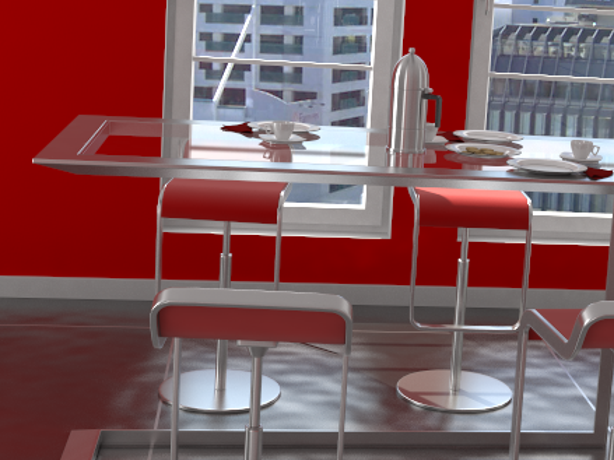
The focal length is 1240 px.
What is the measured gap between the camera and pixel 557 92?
18.1 feet

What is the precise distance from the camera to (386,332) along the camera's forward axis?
5.16 m

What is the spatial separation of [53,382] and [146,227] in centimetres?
113

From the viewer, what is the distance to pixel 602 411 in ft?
13.1

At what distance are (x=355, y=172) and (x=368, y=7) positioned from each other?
2478mm

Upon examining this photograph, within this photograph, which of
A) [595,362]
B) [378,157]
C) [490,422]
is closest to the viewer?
[378,157]

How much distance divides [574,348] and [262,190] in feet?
5.78

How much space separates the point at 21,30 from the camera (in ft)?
17.2

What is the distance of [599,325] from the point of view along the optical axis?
255 centimetres

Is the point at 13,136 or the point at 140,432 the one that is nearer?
the point at 140,432

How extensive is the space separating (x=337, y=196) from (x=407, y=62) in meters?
2.25

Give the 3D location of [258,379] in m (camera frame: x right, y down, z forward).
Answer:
(-0.10, 0.32, 2.76)

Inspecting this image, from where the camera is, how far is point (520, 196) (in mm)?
4247

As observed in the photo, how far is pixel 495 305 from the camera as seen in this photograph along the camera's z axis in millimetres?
5570

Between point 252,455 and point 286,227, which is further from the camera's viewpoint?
point 286,227

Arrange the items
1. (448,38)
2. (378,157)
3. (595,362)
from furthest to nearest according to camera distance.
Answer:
(448,38), (595,362), (378,157)

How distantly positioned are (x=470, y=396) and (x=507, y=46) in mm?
1784

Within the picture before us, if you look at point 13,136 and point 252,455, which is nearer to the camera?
point 252,455

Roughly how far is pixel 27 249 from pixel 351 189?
4.60ft

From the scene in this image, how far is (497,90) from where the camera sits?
550 centimetres

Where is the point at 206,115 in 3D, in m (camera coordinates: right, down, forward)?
(-0.43, -0.50, 5.47)

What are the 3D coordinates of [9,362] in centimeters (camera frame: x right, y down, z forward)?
(-106, 47, 465)

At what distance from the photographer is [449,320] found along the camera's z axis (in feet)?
17.6
